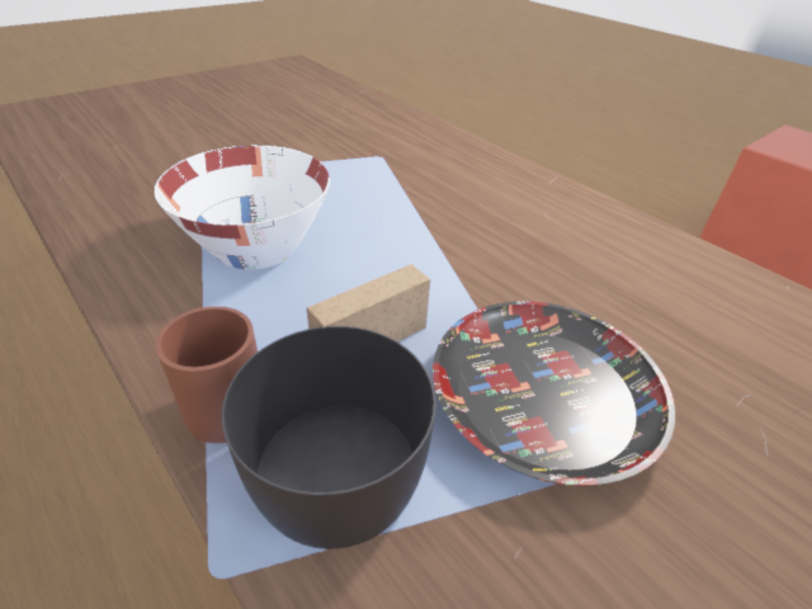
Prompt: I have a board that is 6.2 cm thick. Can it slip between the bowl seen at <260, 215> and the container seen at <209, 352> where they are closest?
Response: Yes.

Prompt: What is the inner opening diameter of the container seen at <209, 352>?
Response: 4.8 cm.

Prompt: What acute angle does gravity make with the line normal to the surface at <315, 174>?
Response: 67 deg.

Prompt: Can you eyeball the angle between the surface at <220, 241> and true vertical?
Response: 26 deg.

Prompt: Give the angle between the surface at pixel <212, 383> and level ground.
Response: 90 deg.

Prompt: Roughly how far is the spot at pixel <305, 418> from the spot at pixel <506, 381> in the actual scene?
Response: 14.3 cm.

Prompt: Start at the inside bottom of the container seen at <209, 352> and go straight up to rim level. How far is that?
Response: 6.0 cm.

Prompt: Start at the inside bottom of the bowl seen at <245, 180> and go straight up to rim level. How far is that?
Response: 6.4 cm.

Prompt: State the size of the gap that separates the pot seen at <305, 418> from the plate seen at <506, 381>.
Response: 2.0 cm.

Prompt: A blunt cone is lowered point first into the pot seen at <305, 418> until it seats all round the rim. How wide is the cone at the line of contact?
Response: 10.7 cm.

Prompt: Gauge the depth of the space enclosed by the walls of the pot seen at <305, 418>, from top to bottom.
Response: 6.7 cm.

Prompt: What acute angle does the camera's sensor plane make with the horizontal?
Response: 50 deg.

